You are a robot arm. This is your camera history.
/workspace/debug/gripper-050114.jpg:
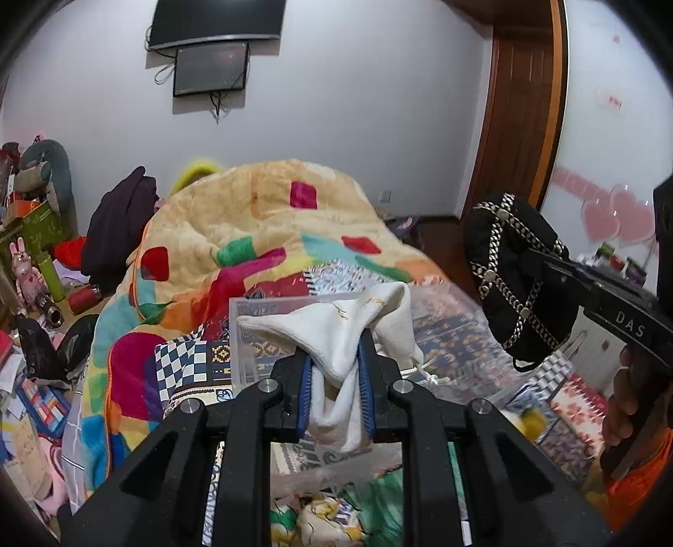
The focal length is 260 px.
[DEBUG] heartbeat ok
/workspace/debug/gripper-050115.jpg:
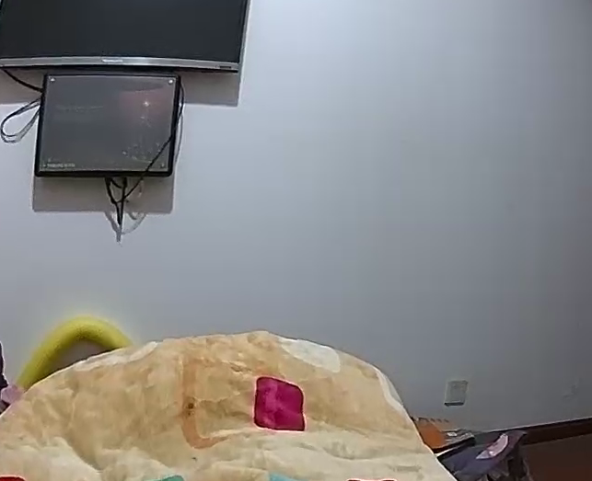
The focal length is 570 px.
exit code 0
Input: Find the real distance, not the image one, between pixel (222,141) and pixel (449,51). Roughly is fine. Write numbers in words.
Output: Eight hundred thirty-seven millimetres
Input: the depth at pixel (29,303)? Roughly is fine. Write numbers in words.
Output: One thousand five hundred twenty-four millimetres
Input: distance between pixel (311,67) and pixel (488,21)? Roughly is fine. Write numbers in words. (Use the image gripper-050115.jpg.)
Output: Seven hundred five millimetres
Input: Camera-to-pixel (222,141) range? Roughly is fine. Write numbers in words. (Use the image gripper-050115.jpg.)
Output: One thousand six hundred fifty-six millimetres
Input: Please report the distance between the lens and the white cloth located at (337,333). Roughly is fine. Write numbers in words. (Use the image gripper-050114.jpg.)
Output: One hundred fifteen millimetres
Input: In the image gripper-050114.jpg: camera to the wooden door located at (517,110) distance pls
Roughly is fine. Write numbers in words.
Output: One thousand three hundred forty-four millimetres
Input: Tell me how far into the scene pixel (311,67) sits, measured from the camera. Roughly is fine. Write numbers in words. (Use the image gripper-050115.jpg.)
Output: One thousand seven hundred sixteen millimetres
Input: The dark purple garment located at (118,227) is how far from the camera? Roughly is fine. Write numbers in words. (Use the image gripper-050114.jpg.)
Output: Five hundred thirty-three millimetres
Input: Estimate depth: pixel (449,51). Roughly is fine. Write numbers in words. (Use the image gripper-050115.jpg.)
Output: One thousand eight hundred forty-five millimetres
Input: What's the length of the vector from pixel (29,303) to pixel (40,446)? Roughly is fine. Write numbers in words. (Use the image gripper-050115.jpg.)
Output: Eight hundred ninety-seven millimetres
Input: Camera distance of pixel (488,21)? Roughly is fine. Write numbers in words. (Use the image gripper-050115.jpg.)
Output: One thousand eight hundred eighty-one millimetres
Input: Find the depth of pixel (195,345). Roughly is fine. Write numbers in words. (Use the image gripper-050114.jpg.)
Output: Two hundred fifty-six millimetres
